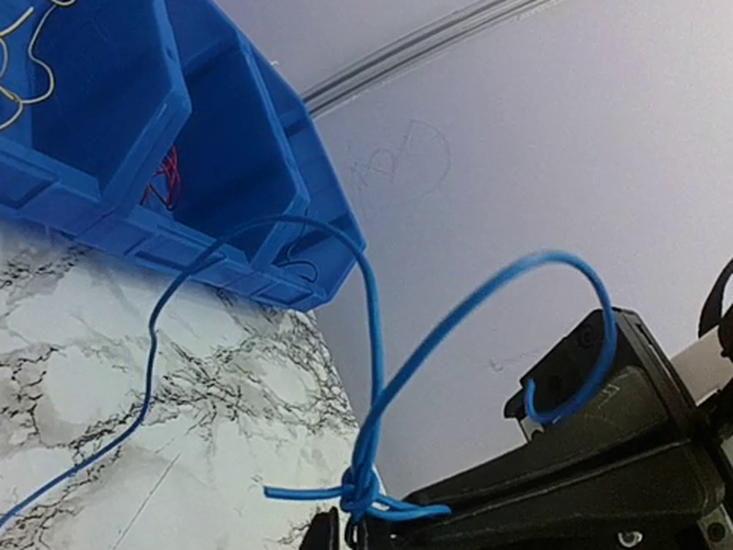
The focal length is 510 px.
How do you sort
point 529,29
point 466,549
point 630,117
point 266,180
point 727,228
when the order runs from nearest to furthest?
point 466,549
point 266,180
point 727,228
point 630,117
point 529,29

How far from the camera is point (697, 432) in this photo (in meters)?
0.121

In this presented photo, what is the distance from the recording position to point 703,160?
0.569 m

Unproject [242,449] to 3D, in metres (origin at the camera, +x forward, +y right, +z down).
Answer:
(0.348, -0.089, 0.127)

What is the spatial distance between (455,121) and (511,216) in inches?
6.18

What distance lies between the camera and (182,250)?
1.018 feet

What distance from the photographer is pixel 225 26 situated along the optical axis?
0.416 meters

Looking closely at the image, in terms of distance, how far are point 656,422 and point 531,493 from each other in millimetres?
44

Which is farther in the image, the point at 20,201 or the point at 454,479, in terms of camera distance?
the point at 20,201

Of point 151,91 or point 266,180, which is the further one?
point 266,180

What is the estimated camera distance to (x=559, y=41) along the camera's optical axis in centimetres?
65.3

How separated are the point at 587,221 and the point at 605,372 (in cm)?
51.9

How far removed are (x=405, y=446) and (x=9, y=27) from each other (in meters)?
0.606

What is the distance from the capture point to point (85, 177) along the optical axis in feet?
0.724

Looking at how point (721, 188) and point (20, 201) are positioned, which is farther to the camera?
point (721, 188)

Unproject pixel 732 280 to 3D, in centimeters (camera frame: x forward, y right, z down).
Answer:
(52.4, 45.5, 0.8)

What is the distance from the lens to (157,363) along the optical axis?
0.307m

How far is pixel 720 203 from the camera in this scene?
555mm

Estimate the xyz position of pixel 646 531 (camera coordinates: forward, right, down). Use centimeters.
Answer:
(10.2, 6.9, 6.2)

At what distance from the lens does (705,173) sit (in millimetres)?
566

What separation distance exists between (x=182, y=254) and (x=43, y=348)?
0.382 feet

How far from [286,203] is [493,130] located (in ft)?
1.308

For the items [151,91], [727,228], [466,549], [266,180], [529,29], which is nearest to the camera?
[466,549]
